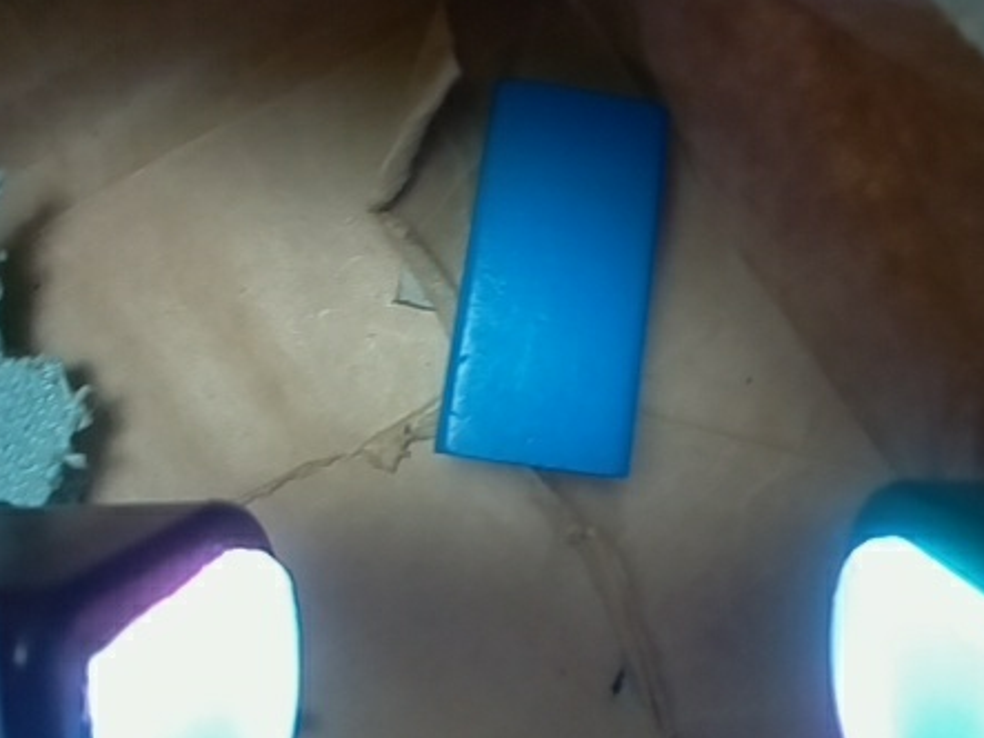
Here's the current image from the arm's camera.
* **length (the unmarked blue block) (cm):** 6
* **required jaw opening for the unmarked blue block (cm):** 3
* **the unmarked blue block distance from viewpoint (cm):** 12
